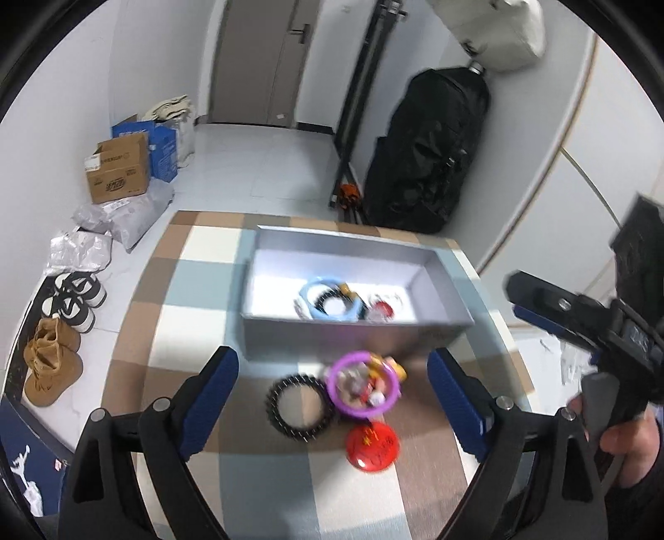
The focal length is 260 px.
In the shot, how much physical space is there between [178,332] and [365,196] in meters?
0.605

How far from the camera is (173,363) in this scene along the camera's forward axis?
170 millimetres

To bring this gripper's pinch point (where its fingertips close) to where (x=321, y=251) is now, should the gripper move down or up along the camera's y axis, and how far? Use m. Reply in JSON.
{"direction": "up", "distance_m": 0.065}

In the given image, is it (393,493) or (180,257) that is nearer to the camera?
(393,493)

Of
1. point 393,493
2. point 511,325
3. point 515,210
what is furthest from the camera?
point 511,325

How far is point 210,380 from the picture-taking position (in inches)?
3.09

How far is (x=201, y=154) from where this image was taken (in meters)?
1.377

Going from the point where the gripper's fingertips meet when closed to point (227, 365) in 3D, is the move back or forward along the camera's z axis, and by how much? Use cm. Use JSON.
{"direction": "back", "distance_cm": 3.7}

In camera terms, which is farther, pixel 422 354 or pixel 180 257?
pixel 180 257

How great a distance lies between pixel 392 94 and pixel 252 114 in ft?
5.478

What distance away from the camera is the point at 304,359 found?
0.197 m

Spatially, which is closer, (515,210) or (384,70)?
(515,210)

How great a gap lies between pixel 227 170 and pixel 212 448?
4.809 feet

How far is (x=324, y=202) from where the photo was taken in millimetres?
1252

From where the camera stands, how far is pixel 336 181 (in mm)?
1104

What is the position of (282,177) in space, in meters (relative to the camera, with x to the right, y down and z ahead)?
(-0.277, -0.598, 1.344)

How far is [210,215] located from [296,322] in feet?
0.769

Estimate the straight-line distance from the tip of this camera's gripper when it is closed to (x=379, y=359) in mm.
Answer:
61

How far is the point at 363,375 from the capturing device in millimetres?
191

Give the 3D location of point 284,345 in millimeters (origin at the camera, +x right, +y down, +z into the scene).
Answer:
(-33, 45, 178)

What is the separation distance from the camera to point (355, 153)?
53.75 inches

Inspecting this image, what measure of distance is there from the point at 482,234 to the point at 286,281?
42.7 centimetres

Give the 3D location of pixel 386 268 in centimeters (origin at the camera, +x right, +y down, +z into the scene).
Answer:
(5.9, -1.5, 26.8)

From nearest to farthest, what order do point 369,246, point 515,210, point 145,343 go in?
point 145,343, point 369,246, point 515,210

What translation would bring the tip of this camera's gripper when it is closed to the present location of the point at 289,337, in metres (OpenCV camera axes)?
(-0.028, 0.002, 0.039)

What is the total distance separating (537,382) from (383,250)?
3.472ft

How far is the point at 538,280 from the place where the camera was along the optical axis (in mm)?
104
